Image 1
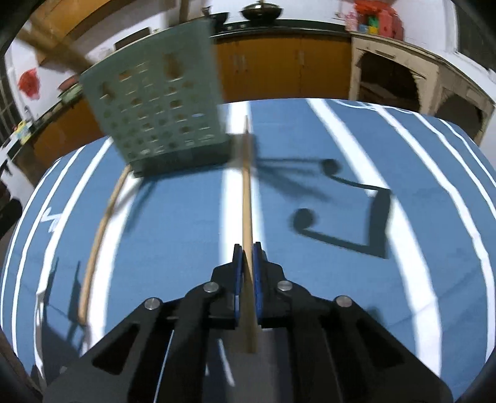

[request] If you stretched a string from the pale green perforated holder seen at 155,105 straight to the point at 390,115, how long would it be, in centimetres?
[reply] roughly 37.2 centimeters
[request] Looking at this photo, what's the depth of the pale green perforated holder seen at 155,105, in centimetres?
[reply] roughly 14.2 centimeters
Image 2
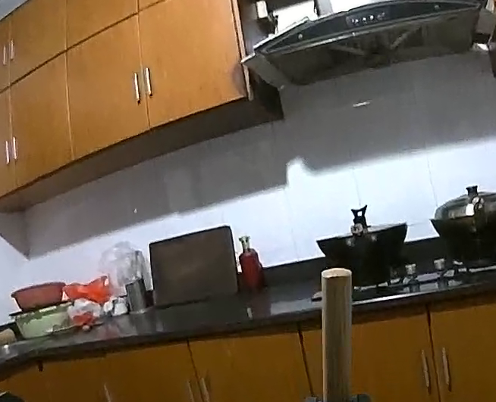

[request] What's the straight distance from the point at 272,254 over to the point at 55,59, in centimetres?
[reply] roughly 138.6 centimeters
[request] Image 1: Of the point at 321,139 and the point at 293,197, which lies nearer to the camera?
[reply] the point at 293,197
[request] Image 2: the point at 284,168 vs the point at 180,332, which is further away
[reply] the point at 284,168
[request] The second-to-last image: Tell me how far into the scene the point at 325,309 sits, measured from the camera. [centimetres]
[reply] roughly 6.4 centimeters
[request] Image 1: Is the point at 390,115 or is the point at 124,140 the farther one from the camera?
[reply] the point at 390,115
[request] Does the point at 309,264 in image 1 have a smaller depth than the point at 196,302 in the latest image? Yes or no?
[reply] yes
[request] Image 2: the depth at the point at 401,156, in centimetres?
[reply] roughly 180.5 centimeters
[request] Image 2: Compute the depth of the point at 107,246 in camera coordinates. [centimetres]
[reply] roughly 232.7 centimeters
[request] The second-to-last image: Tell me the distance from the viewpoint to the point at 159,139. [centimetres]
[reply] roughly 17.3 centimeters
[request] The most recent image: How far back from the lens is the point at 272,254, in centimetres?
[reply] roughly 198.9 centimeters
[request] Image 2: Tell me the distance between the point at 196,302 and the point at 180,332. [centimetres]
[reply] roughly 51.8 centimeters
